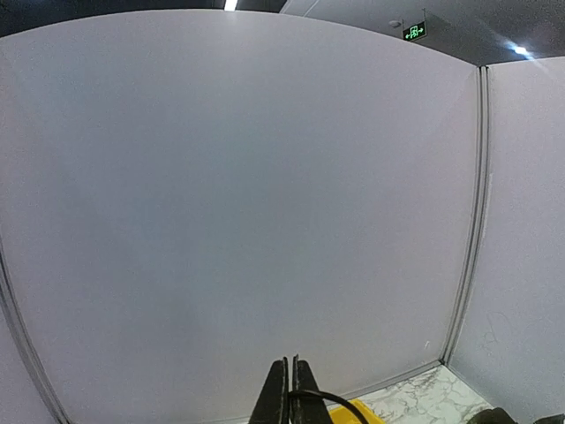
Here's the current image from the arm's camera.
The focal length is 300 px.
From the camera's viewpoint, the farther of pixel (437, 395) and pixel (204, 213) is pixel (437, 395).
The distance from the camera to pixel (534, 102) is 534mm.
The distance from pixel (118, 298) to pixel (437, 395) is 872mm.
